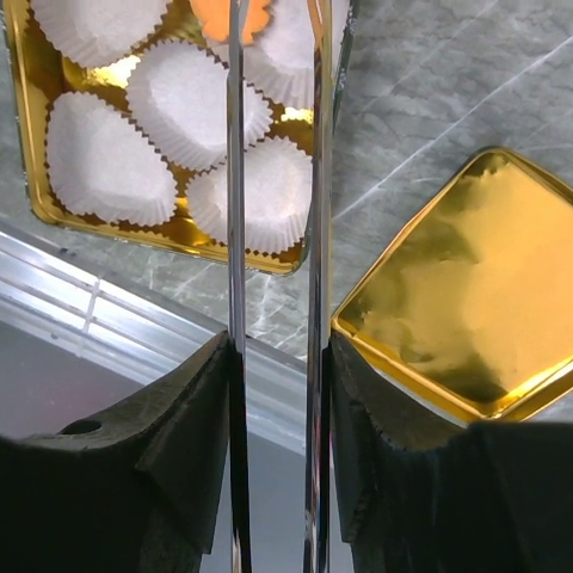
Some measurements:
[request] Toward which side of the frame must the yellow tray at pixel (509, 291) be moved to get to the orange cookie? Say left or right.
[reply] Left
[request] To be placed on the yellow tray at pixel (509, 291), does the orange cookie have to go down or up in the frame?
[reply] Down
